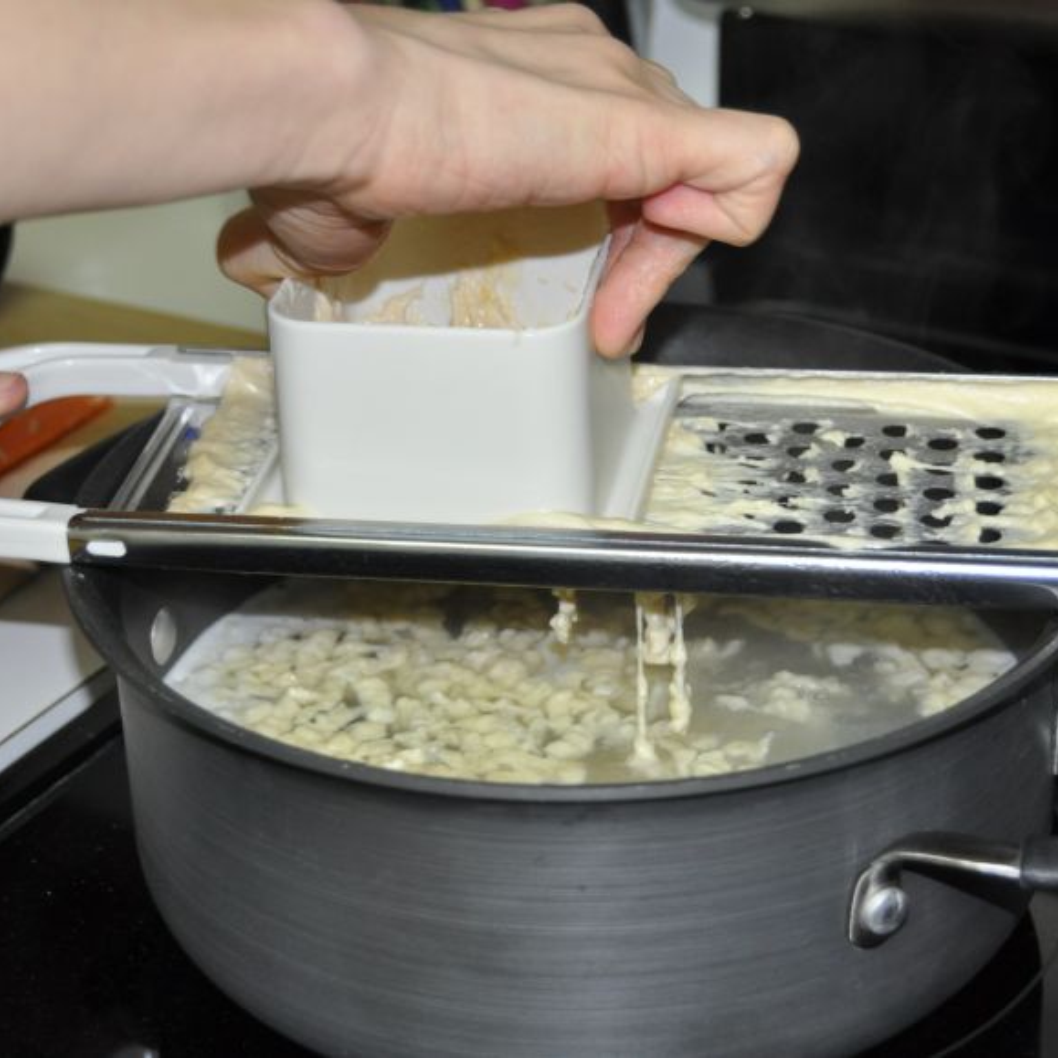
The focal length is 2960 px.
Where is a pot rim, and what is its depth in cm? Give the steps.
Location: (552, 793)
Opposite edges: (121, 706), (1042, 677)
Span in the image = √((1042 - 121)² + (706 - 677)²) = 921 px
True span ≈ 21.3 cm
Distance = focal length × true span / span in the image = 2960 × 21.3 / 921 = 68.5 cm
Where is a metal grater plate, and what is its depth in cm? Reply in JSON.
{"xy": [742, 538], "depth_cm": 72.1}
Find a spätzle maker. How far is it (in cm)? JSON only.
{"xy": [547, 452], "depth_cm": 77.0}
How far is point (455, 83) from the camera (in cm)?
69.1
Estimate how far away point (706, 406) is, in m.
0.844
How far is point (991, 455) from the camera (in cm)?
79.6
